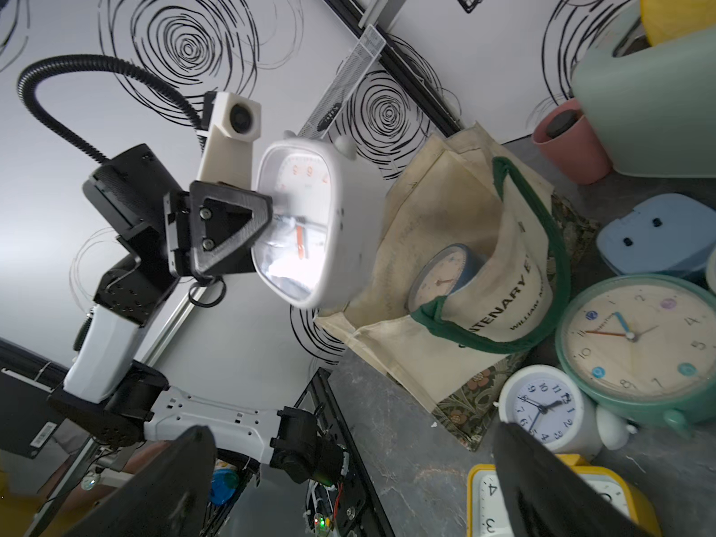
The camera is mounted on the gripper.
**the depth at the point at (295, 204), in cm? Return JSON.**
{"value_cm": 18.3}

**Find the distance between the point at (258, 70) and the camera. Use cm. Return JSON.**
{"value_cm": 70.0}

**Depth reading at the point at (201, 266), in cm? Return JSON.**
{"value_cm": 21.6}

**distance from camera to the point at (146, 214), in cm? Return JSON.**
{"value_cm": 28.0}

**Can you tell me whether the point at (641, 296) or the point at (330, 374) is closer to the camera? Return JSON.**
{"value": "point at (641, 296)"}

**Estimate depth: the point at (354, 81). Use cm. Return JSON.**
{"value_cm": 69.0}

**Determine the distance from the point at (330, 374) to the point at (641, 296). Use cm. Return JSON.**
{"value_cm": 69.0}

